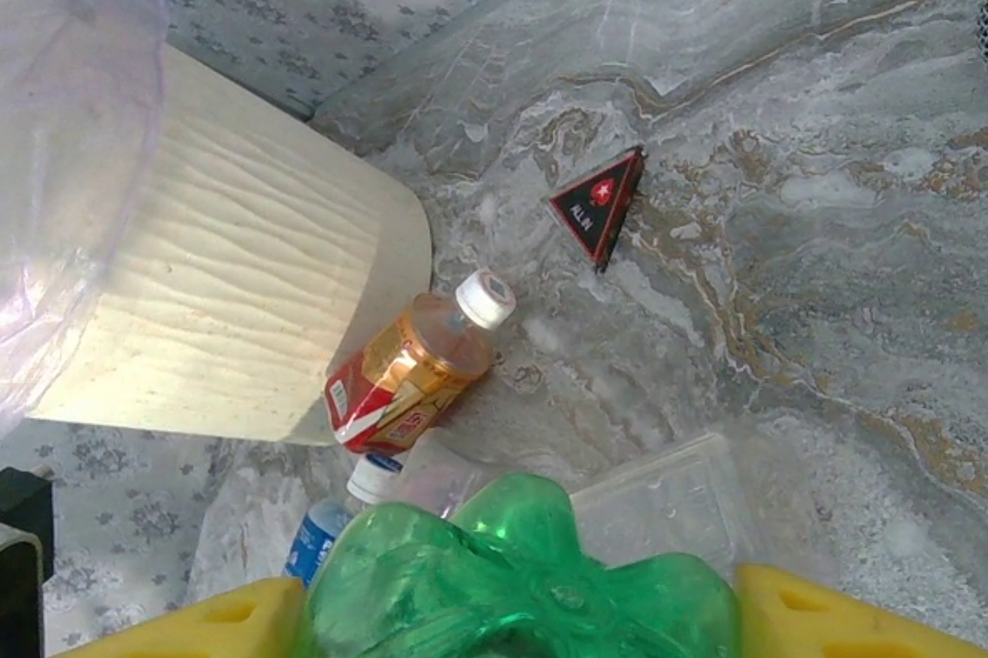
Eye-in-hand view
Input: To move the view from the small red-and-black triangle near (602, 204) over to the red-label bottle near (407, 373), should the frame pan right or left?
Output: left
Input: From the camera's point of view, which way should the gripper move to get away from the red-label bottle near (407, 373), left or right?
Output: right
